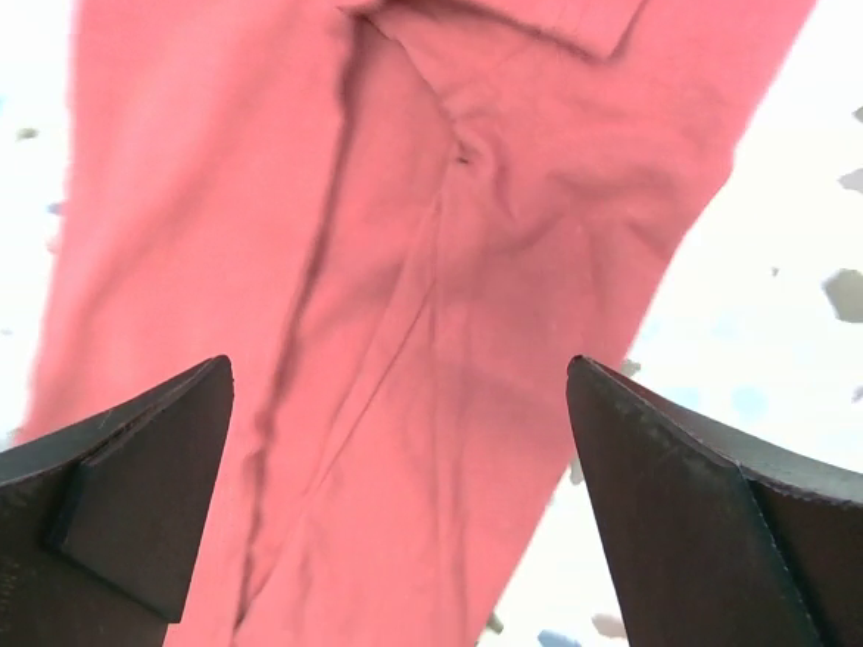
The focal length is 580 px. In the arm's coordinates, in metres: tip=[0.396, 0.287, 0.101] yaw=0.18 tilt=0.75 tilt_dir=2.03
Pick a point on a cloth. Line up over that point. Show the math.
Cloth: pixel (402, 174)
Where the gripper would land: (454, 314)
Offset right in the picture ≈ -0.021 m
Offset up in the picture ≈ 0.055 m
Picture right, in the arm's axes = (cos(yaw), sin(yaw)) = (cos(0.18), sin(0.18)) = (0.984, 0.179)
Picture up, in the arm's axes = (-sin(yaw), cos(yaw)) = (-0.179, 0.984)
Move = offset right × picture right + offset up × picture up = -0.021 × (0.984, 0.179) + 0.055 × (-0.179, 0.984) = (-0.031, 0.050) m
Target = tip + move = (0.396, 0.287) + (-0.031, 0.050) = (0.365, 0.337) m
Length of the move = √((-0.031)² + 0.050²) = 0.059 m
Lined up to begin with (within 0.02 m)? 0.059 ≥ 0.02, so no
